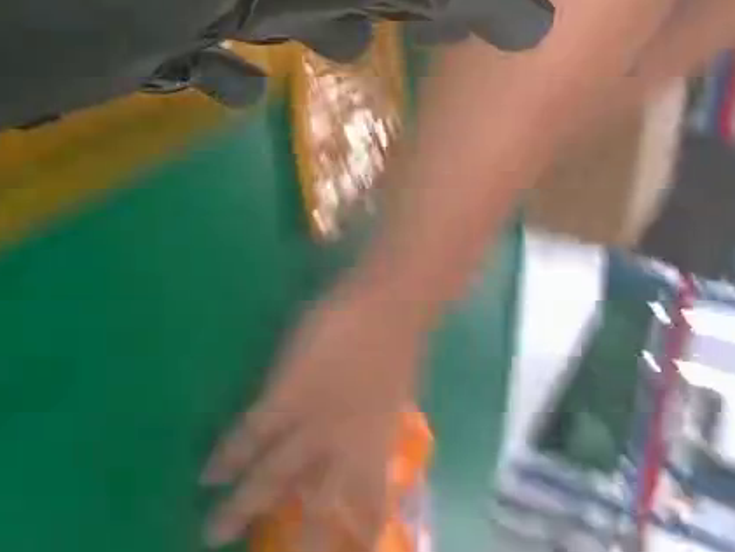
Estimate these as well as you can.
Could you work out the distance between pixel column 110, row 250 and pixel column 634, row 372?
a. 521.3 cm
b. 273.0 cm
b.
Could you work out the distance between pixel column 18, row 154 and pixel column 27, row 545?
a. 9.2 cm
b. 39.7 cm
c. 4.4 cm
d. 19.1 cm
d.
Could you work out the distance between pixel column 245, row 476 and pixel column 606, row 390?
a. 261.3 cm
b. 432.6 cm
a.
Camera-to-pixel column 18, row 154 range?
a. 14.8 cm
b. 30.6 cm
b.
How far away does pixel column 110, row 250 sit from the point where this was shot?
a. 36.4 cm
b. 69.6 cm
a.
Tell me which of pixel column 81, row 186 and pixel column 245, row 476 sits nearer to the lens.
a. pixel column 245, row 476
b. pixel column 81, row 186
b.
